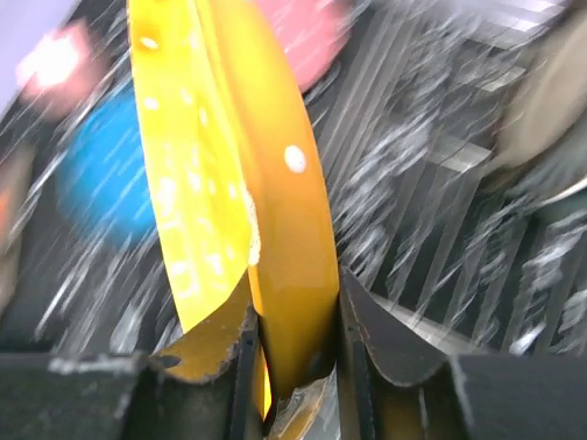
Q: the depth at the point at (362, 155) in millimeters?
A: 543 millimeters
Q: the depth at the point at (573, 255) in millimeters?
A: 478 millimeters
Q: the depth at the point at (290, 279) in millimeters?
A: 103 millimeters
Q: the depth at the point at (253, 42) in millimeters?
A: 107 millimeters
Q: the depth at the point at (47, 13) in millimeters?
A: 675 millimeters
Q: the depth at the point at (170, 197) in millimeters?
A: 237 millimeters
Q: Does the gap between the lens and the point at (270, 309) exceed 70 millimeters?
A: Yes
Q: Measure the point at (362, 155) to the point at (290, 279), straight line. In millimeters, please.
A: 458 millimeters
